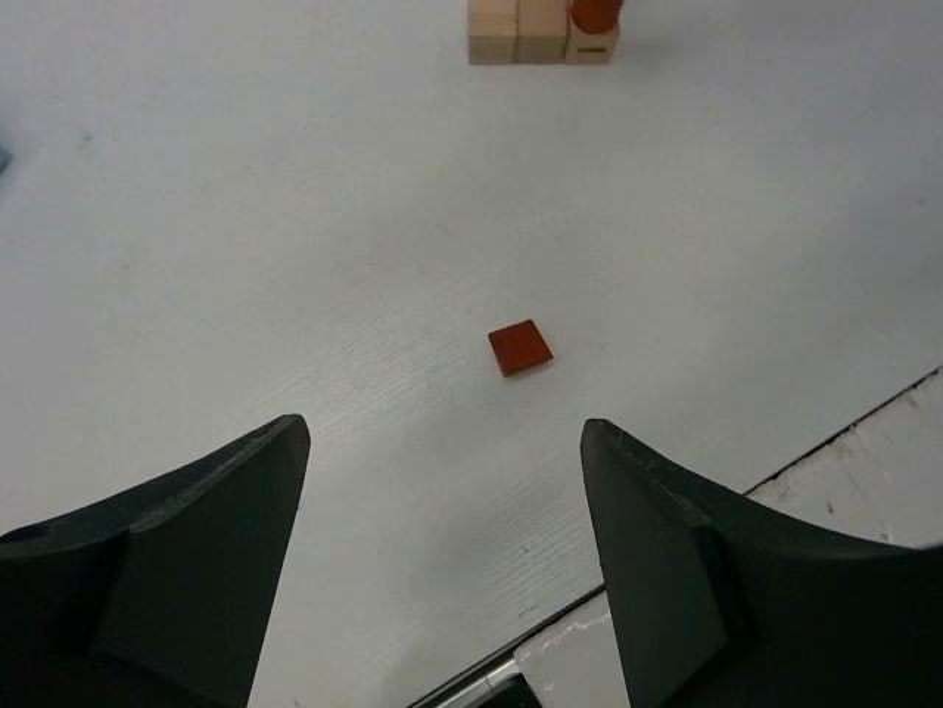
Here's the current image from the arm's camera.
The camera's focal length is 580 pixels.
How wide is the small reddish-brown block at (519, 345) from the gripper's point of view? [millimetres] Format: JSON
=> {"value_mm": 30}
How far would I have to move to get from the part-built wood block tower at (509, 30) to the small reddish-brown block at (519, 345) in a straight line? [millimetres] Format: JSON
=> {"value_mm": 187}
